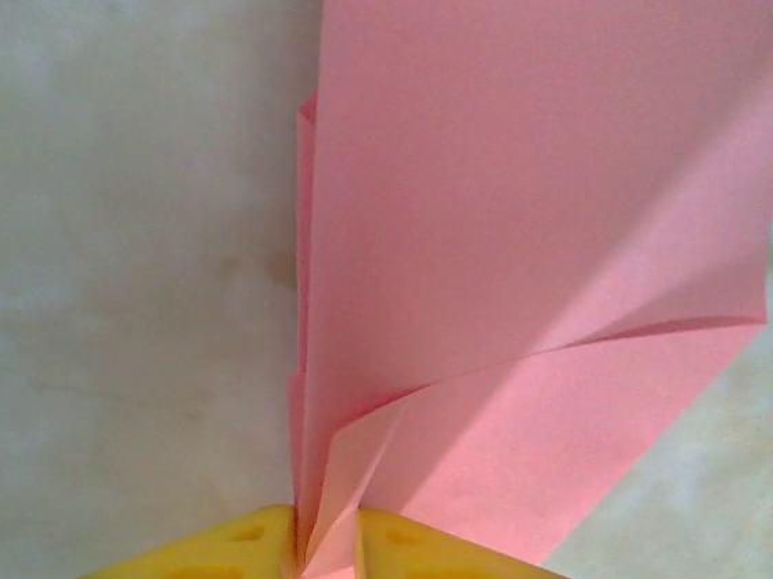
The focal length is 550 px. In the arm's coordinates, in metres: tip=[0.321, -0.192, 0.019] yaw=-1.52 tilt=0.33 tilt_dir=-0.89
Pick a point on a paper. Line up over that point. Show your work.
Paper: pixel (538, 178)
Spot straight below the gripper: (325, 532)
Offset right in the image ≈ 0.034 m
Offset up in the image ≈ 0.059 m
Image right, in the arm's axes = (cos(yaw), sin(yaw)) = (cos(-1.52), sin(-1.52)) = (0.051, -0.999)
Image up, in the arm's axes = (-sin(yaw), cos(yaw)) = (0.999, 0.051)
Move = offset right × image right + offset up × image up = 0.034 × (0.051, -0.999) + 0.059 × (0.999, 0.051) = (0.061, -0.031) m
Goal = tip + move = (0.321, -0.192) + (0.061, -0.031) = (0.382, -0.223) m
Length of the move = √(0.061² + (-0.031)²) = 0.068 m
Lined up before moving (within 0.02 m)? 0.068 ≥ 0.02, so no
